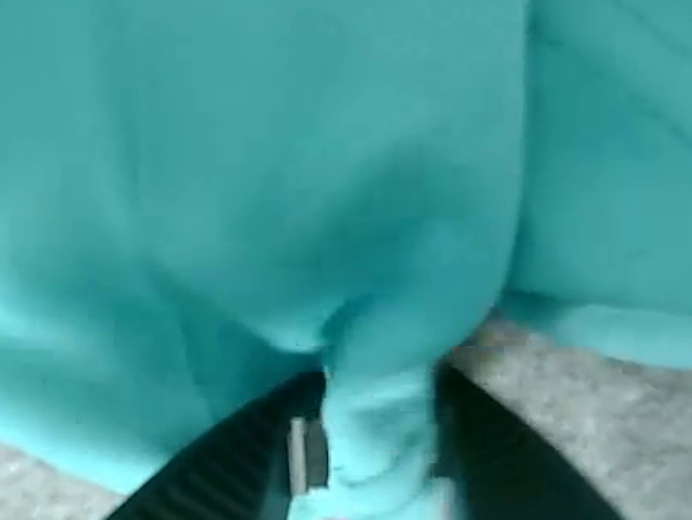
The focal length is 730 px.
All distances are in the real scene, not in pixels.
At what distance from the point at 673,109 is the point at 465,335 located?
0.148ft

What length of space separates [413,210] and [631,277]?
0.120 feet

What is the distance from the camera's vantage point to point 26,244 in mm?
108

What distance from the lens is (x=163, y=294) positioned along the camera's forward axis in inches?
4.55

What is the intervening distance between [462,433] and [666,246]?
4.3 cm

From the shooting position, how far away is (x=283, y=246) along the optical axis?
112 mm

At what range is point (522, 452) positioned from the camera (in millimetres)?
104

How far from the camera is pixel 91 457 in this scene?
0.123 m

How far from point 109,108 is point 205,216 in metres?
0.020

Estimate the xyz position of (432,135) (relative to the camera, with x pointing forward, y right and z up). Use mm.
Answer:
(104, 12, 18)

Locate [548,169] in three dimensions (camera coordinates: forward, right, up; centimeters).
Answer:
(10.9, 3.0, 1.3)

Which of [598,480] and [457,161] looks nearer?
[457,161]

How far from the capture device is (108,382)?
0.395ft

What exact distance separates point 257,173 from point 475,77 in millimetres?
34

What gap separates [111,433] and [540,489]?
7.0 centimetres

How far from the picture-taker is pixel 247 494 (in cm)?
9.9

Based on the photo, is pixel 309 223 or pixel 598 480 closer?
pixel 309 223

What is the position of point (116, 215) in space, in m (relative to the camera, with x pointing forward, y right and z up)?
(0.109, -0.034, 0.007)

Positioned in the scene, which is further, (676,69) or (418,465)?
(418,465)

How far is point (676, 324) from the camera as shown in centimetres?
11.8

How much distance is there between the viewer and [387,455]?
0.391ft
